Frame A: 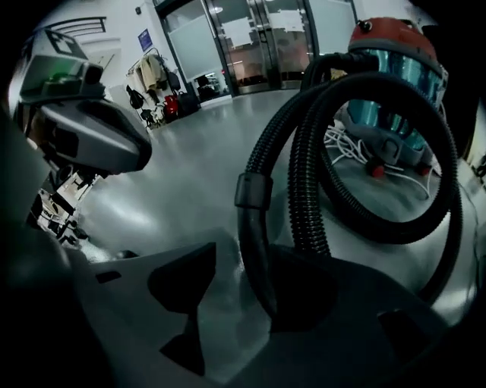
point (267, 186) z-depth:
0.155m.
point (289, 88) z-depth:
1.696m.
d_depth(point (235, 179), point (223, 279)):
0.159m.
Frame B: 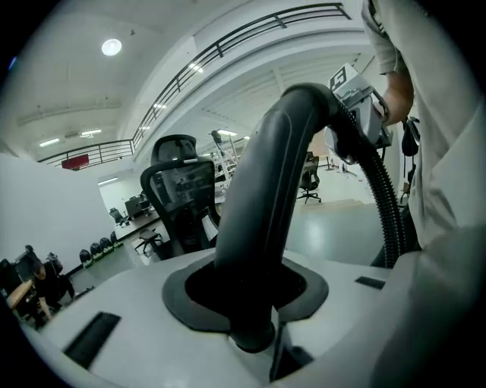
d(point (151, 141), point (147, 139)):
0.255m.
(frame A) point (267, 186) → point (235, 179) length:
0.180m.
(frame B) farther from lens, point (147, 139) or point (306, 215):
Point (147, 139).
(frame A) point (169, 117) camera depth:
1.887m.
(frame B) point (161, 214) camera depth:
0.555m.
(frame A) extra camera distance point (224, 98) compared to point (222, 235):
1.829m.
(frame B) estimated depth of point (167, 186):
0.545m.
